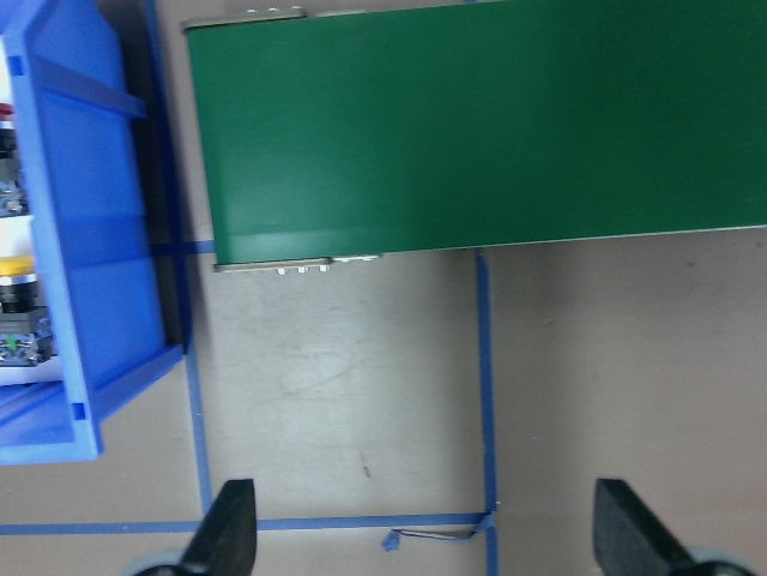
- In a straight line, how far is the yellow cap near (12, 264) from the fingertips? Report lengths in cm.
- 37.0 centimetres.
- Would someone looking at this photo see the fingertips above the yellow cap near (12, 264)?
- No.
